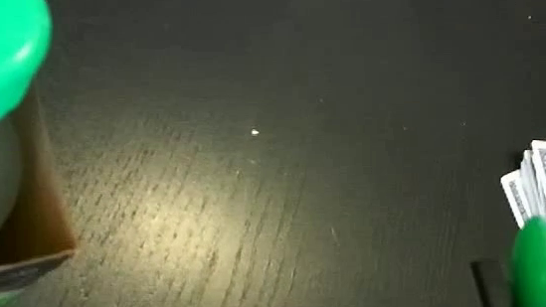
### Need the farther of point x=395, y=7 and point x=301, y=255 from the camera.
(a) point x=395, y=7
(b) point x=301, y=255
(a) point x=395, y=7

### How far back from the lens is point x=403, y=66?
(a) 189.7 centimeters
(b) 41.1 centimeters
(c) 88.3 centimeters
(b) 41.1 centimeters

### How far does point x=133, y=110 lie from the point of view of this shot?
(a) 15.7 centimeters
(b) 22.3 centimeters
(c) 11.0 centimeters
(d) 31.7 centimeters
(d) 31.7 centimeters

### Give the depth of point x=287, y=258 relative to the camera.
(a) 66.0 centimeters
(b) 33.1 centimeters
(b) 33.1 centimeters

